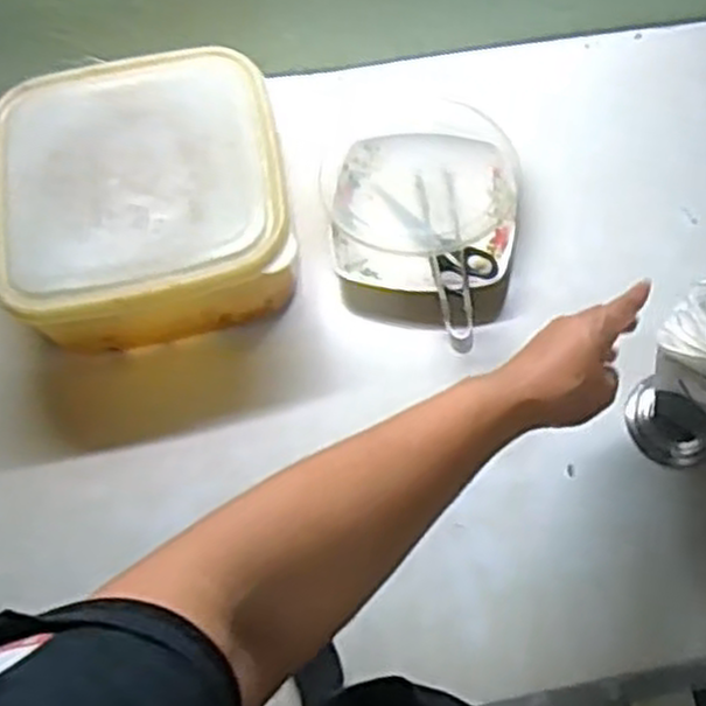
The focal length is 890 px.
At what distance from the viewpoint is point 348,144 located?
0.768m

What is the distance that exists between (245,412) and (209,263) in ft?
0.506

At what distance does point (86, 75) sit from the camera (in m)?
0.720

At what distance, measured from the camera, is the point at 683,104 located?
0.776 m

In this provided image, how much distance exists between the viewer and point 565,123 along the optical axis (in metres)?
0.780

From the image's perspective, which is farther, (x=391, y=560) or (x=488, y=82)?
(x=488, y=82)

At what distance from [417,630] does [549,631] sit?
91 mm

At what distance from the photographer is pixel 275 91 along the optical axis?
78.4cm

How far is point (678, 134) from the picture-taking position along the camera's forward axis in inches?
30.02

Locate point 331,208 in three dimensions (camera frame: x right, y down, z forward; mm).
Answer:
(-14, -122, 737)

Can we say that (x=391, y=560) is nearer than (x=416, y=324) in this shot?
Yes

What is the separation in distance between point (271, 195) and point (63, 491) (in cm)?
26.9

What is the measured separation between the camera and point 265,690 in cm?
38.9

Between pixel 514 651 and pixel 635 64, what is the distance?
531 mm

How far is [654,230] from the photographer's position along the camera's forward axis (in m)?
0.730

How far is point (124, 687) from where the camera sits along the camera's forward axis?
287 millimetres

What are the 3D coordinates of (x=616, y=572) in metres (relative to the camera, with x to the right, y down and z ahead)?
(0.191, 0.155, 0.634)

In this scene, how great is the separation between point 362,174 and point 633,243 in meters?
0.239

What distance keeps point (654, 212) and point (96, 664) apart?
59.4 cm

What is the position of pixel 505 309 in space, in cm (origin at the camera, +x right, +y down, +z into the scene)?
(13.0, -3.8, 73.1)
